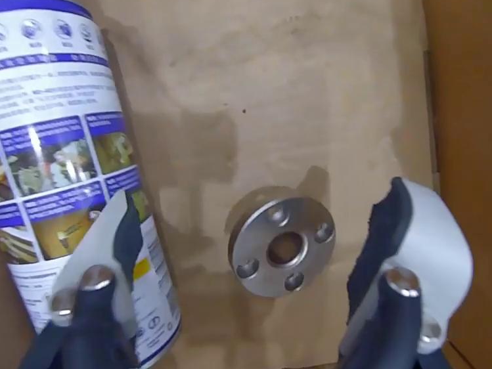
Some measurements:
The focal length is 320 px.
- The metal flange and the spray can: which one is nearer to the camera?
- the spray can
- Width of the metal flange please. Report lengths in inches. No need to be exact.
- ~2 in
